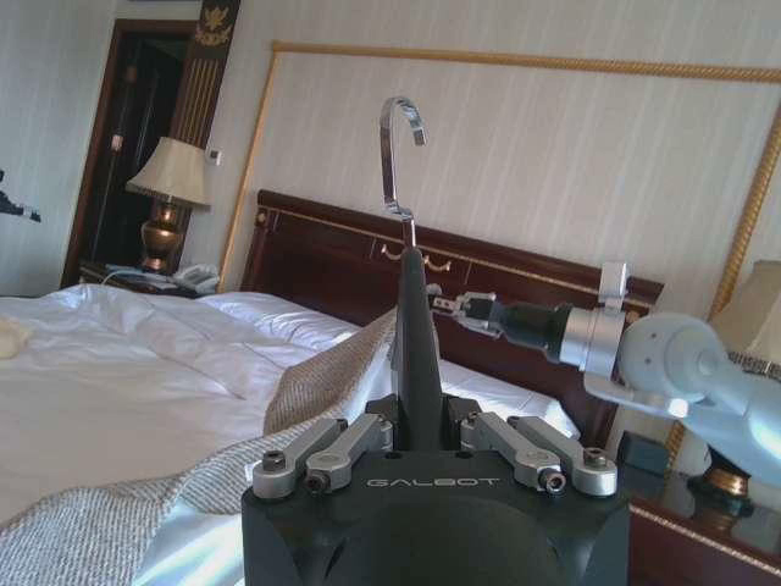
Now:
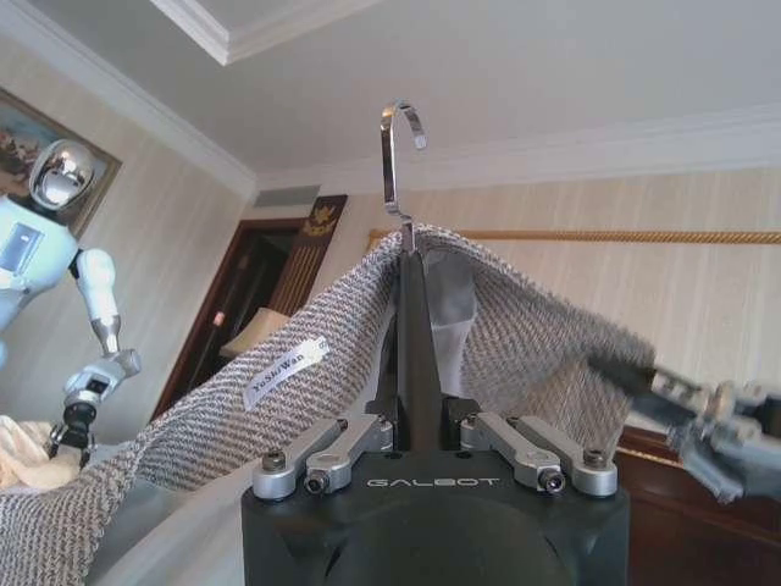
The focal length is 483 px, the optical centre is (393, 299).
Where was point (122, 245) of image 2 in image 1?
out of view
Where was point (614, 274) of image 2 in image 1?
[515, 102]
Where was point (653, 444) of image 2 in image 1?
[530, 263]
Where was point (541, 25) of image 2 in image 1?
out of view
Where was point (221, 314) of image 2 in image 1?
[118, 137]
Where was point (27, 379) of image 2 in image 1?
out of view
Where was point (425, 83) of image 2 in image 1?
out of view
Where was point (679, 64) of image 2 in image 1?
out of view
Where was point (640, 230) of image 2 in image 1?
[544, 54]
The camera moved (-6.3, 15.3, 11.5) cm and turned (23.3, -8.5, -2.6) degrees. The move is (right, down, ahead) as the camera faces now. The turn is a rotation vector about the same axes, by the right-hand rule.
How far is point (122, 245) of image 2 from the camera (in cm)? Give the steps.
Same point in image 1: out of view, so can't triangulate
Depth by eye ≈ 330.6 cm
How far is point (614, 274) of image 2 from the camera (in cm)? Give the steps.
Same point in image 1: (515, 102)
Lens distortion: small
Corrected for the turn = (515, 102) rotated by (-23.3, 8.5, 2.6) degrees = (588, 311)
Shift in y = 311 − 274 = 37 px
Pixels from centre = 311 − 299 = 12 px
Depth = (focal length × move down − pixels from centre × move ahead) ÷ shift = (483 × 15.3 − 12 × 11.5) ÷ 37 = (7389.9 − 138) ÷ 37 = 7251.9 ÷ 37 = 196.0 cm
